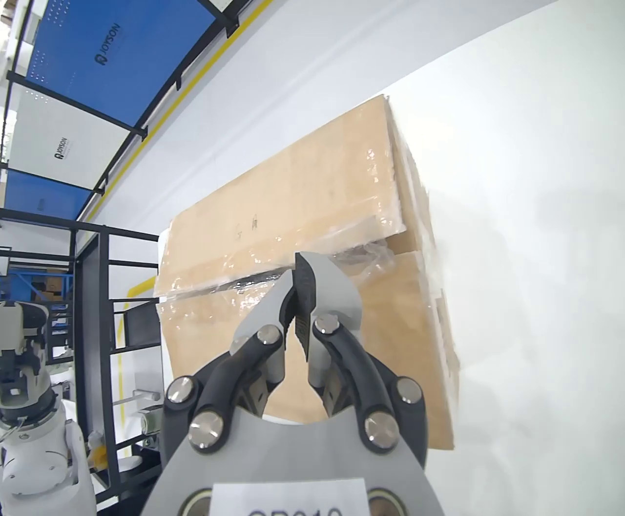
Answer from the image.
Which of pixel x=326, y=204 and pixel x=66, y=49 is at the front, depth-wise?

Should be pixel x=326, y=204.

distance from camera to pixel x=98, y=317 (m)?

Roughly 0.699 m.

Which is closest to the camera between pixel x=313, y=374 and pixel x=406, y=446?

Going with pixel x=406, y=446.

